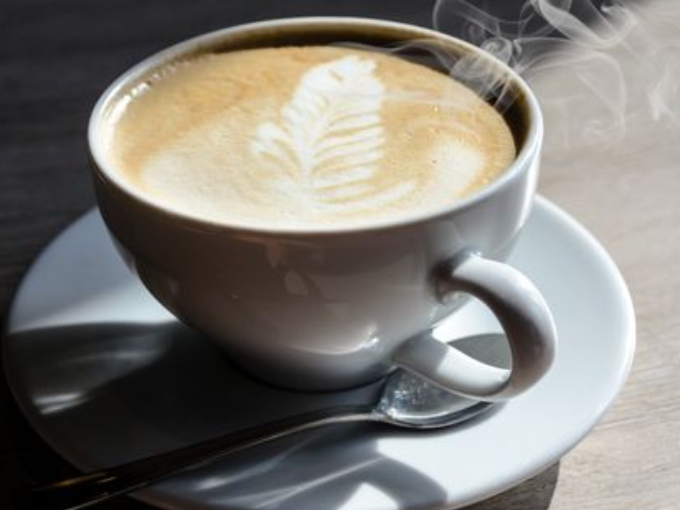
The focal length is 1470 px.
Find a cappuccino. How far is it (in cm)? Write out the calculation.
Position in the image: (304, 139)
Opposite edges: (99, 136), (512, 142)
Span in pixels = √((512 − 99)² + (142 − 136)²) = 413 px
Physical span ≈ 10.5 cm
Distance = focal length × physical span ÷ span in pixels = 1470 × 10.5 ÷ 413 = 37.4 cm
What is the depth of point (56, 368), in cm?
36.1
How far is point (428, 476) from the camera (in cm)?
32.3
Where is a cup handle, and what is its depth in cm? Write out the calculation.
Position in the image: (510, 317)
Opposite edges: (439, 385), (533, 286)
Span in pixels = √((533 − 439)² + (385 − 286)²) = 137 px
Physical span ≈ 3.0 cm
Distance = focal length × physical span ÷ span in pixels = 1470 × 3.0 ÷ 137 = 32.2 cm
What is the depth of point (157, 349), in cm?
37.4
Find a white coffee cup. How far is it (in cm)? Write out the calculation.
Position in the image: (345, 269)
Opposite edges: (98, 200), (540, 296)
Span in pixels = √((540 − 98)² + (296 − 200)²) = 452 px
Physical span ≈ 10.2 cm
Distance = focal length × physical span ÷ span in pixels = 1470 × 10.2 ÷ 452 = 33.2 cm
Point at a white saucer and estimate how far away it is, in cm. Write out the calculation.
Position in the image: (317, 476)
Opposite edges: (10, 382), (609, 396)
Span in pixels = √((609 − 10)² + (396 − 382)²) = 599 px
Physical span ≈ 14.2 cm
Distance = focal length × physical span ÷ span in pixels = 1470 × 14.2 ÷ 599 = 34.8 cm
